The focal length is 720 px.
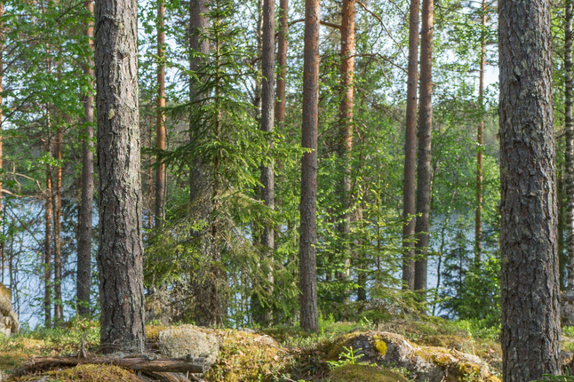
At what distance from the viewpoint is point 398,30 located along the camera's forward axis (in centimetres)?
2231

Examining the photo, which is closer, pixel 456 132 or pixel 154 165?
pixel 154 165

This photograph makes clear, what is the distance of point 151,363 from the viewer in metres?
5.25

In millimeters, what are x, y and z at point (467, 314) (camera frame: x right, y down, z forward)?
(4106, 2895, 17650)

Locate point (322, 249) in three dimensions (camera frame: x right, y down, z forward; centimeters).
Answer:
(60, 110, 1390)

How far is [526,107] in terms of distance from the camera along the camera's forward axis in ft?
22.1

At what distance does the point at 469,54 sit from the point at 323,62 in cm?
926

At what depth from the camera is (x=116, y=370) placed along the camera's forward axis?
5027mm

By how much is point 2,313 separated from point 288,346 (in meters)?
4.30

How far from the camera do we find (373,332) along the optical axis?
8.26 m

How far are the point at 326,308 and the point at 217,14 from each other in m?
8.19

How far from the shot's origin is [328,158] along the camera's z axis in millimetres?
17346

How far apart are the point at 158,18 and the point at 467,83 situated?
18.5 metres

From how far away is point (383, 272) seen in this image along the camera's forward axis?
15693 mm

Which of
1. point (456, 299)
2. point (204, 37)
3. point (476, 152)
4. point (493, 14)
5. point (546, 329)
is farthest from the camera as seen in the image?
point (476, 152)

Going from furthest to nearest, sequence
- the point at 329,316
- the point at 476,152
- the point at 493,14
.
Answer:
the point at 476,152 > the point at 493,14 > the point at 329,316

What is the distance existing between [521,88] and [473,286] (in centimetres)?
1172

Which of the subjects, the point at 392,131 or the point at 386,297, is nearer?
the point at 386,297

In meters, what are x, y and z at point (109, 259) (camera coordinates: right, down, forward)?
(-1.46, 0.57, 5.73)

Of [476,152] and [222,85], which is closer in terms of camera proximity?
[222,85]

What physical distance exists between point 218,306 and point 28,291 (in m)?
21.3

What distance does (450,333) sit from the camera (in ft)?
38.5

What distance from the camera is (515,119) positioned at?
267 inches
